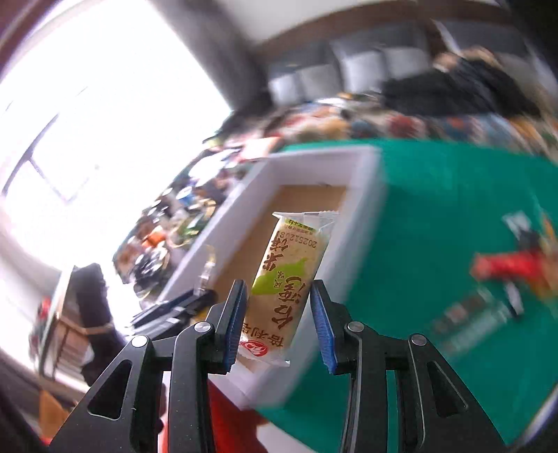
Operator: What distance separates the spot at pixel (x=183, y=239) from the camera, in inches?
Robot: 30.8
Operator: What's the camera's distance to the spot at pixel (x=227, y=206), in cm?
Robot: 52.0
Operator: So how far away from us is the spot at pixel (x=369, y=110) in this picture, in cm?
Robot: 82.8
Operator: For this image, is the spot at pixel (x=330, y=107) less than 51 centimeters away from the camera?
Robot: nope
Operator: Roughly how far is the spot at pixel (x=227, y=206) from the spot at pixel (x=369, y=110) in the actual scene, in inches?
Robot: 32.1
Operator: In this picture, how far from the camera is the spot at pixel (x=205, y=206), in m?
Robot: 0.814
